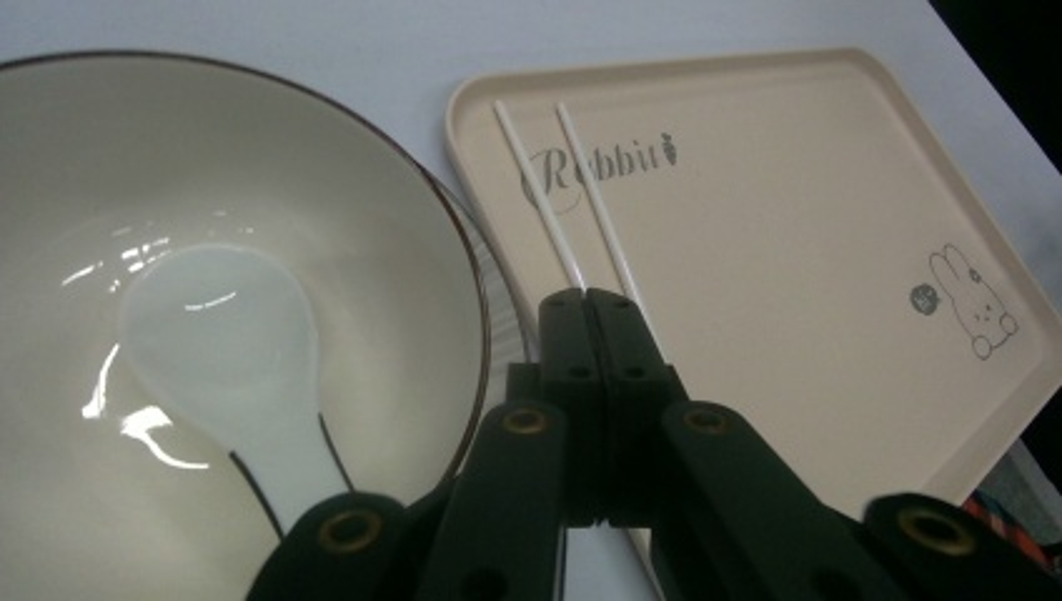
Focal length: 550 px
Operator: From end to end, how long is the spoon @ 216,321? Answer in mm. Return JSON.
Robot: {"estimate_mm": 74}
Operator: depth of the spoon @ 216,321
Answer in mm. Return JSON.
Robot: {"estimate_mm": 160}
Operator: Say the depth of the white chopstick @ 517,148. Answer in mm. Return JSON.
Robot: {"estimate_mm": 238}
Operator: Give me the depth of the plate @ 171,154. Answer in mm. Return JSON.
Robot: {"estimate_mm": 142}
